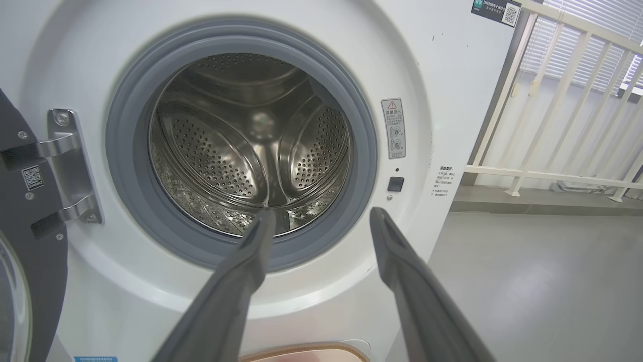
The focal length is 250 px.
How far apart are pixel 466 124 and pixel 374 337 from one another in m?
0.42

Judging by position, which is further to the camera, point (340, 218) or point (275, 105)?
point (275, 105)

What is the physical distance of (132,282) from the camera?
33.3cm

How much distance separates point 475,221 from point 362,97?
51.19 inches

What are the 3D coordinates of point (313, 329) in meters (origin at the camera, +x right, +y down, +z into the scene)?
(-0.011, 0.269, 0.425)

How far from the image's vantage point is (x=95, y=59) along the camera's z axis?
229mm

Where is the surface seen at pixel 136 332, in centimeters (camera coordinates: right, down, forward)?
(-28.1, 24.1, 36.2)

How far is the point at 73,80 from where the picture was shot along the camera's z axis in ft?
0.76

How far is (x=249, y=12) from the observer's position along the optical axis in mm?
235

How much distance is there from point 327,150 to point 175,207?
380 mm

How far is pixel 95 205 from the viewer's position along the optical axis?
0.28 meters

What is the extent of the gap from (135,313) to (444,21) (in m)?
0.55

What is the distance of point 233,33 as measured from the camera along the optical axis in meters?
0.24

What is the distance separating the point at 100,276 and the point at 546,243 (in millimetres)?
1616

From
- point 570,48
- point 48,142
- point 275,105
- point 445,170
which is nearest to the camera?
point 48,142

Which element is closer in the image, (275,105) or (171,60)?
(171,60)

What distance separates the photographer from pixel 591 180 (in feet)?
5.04

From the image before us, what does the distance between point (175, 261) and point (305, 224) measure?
0.19 metres

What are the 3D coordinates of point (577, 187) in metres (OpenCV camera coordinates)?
(1.736, 0.086, 1.583)

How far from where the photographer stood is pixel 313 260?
0.39 meters

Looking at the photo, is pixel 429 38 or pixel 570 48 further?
pixel 570 48

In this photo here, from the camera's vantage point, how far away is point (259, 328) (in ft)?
1.31

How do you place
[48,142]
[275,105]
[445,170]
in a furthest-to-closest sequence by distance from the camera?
1. [275,105]
2. [445,170]
3. [48,142]
